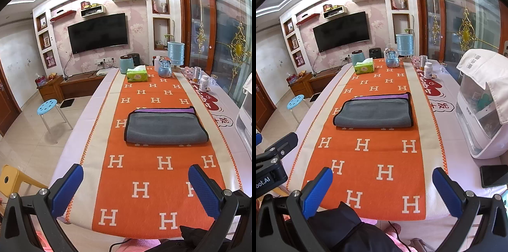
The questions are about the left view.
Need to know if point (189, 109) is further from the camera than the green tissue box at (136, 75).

No

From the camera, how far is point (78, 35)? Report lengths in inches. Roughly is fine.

70in

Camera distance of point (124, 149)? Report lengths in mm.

413mm

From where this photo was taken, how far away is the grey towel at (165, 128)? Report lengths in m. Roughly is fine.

0.44m

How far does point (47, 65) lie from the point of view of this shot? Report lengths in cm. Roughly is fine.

219cm

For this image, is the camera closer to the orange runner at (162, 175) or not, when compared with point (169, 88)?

Yes

